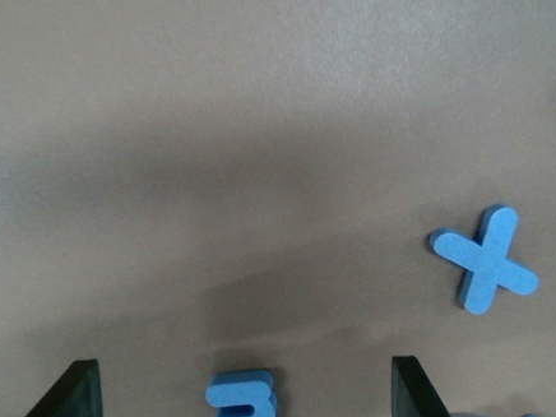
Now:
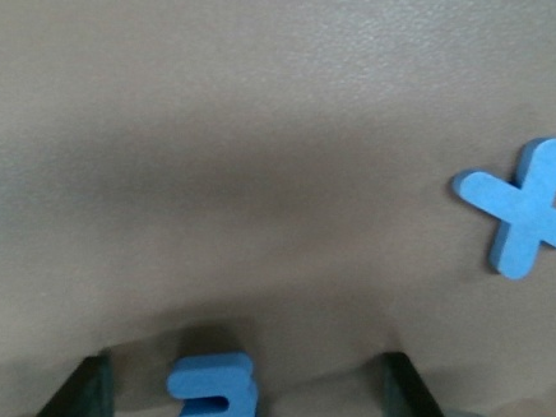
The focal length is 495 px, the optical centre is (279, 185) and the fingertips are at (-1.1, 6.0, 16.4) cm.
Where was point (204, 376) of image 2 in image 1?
[234, 389]
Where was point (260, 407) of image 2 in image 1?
[279, 412]
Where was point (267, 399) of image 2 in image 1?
[285, 406]
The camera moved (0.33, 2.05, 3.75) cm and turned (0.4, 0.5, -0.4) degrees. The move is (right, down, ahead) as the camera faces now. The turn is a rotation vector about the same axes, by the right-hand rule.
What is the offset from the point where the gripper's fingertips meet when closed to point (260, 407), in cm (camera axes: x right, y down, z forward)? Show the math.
In image 1: (279, 412)
Lens distortion: small
With the camera's turn undone = (279, 412) rotated by (-0.4, -0.5, 0.4) degrees = (273, 416)
Shift in x = 273 - 260 = 13 px
Pixels from centre = 273 - 279 = -6 px
Depth = (focal length * move right - pixels from centre * move ahead) / shift = (495 * 0.33 - (-6) * 3.75) / 13 = (163.35 - (-22.5)) / 13 = 185.85 / 13 = 14.3 cm
Right of the camera = (x - centre x) * depth / focal length = (260 - 279) * 14.3 / 495 = -0.5 cm
Down from the camera = (y - centre y) * depth / focal length = (407 - 185) * 14.3 / 495 = 6.4 cm
From the fingertips = (right, down, depth) - fingertips = (-0.5, 6.4, 14.3) - (-1.1, 6.0, 16.4) = (0.6, 0.4, -2.1) cm
Would the fingertips close on that exact spot? yes
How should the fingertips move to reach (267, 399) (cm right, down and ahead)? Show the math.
In image 1: (285, 406)
Lens distortion: small
With the camera's turn undone = (285, 406) rotated by (-0.4, -0.5, 0.4) degrees = (279, 410)
Shift in x = 279 - 267 = 12 px
Pixels from centre = 279 - 279 = 0 px
Depth = (focal length * move right - pixels from centre * move ahead) / shift = (495 * 0.33 - 0 * 3.75) / 12 = (163.35 - 0) / 12 = 163.35 / 12 = 13.6 cm
Right of the camera = (x - centre x) * depth / focal length = (267 - 279) * 13.6 / 495 = -0.3 cm
Down from the camera = (y - centre y) * depth / focal length = (399 - 185) * 13.6 / 495 = 5.9 cm
From the fingertips = (right, down, depth) - fingertips = (-0.3, 5.9, 13.6) - (-1.1, 6.0, 16.4) = (0.8, -0.1, -2.8) cm
Would the fingertips close on that exact spot? maybe
